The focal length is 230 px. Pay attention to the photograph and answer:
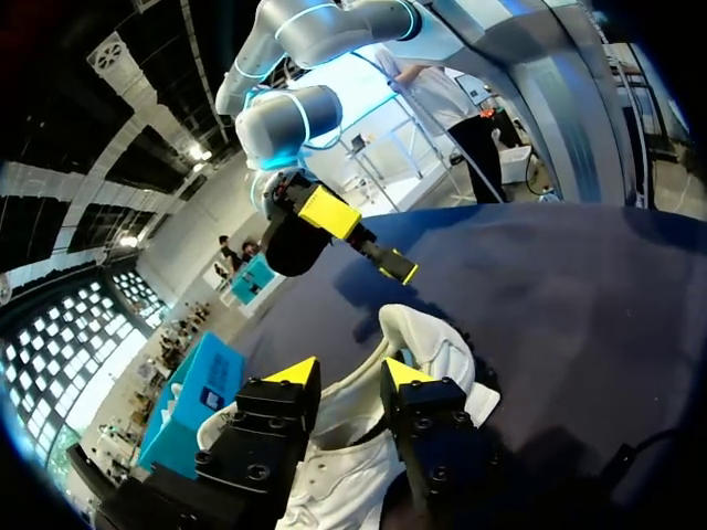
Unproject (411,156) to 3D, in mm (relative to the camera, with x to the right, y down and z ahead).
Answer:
(863, -1648, 3014)

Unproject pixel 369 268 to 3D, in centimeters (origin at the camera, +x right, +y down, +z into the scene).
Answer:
(3.9, -0.3, 50.8)

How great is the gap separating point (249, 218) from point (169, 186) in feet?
9.214

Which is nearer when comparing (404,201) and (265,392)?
(265,392)

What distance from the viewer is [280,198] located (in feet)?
0.641

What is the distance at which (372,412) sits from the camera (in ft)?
0.602

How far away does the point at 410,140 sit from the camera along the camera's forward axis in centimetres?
293.9

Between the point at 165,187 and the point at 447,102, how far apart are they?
22.790 ft

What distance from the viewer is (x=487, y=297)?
237 mm

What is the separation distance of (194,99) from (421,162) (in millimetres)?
5073

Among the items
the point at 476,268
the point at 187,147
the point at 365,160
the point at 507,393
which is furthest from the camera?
the point at 187,147

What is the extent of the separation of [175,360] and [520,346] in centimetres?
874.7

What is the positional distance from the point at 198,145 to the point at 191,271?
143.28 inches

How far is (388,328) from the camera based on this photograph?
16.4cm

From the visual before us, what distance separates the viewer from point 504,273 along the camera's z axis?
0.241 m

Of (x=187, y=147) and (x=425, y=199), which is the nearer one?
(x=425, y=199)

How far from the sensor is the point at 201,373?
0.403 metres

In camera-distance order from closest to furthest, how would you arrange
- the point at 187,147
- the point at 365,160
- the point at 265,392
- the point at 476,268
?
the point at 265,392, the point at 476,268, the point at 365,160, the point at 187,147

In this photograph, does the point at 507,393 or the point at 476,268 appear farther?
the point at 476,268

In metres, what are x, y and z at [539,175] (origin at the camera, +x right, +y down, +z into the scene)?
(1.623, -0.825, 1.404)

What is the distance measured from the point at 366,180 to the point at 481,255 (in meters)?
3.625

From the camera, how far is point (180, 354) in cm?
584.2

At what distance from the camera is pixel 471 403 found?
0.142 meters
